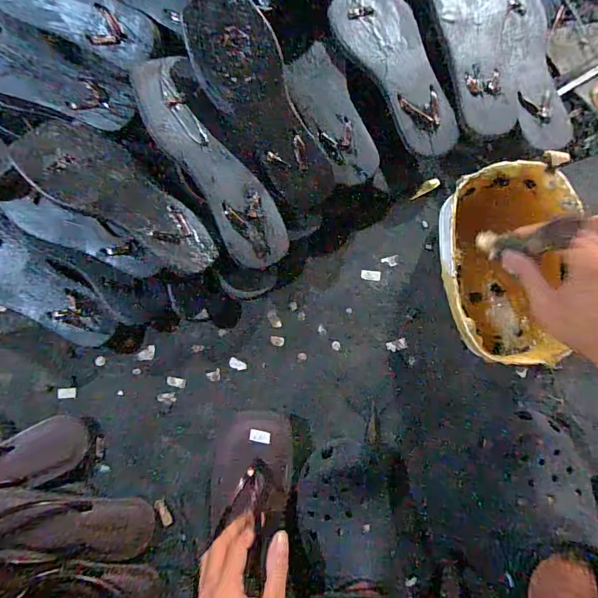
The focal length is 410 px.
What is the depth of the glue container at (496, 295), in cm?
44.8
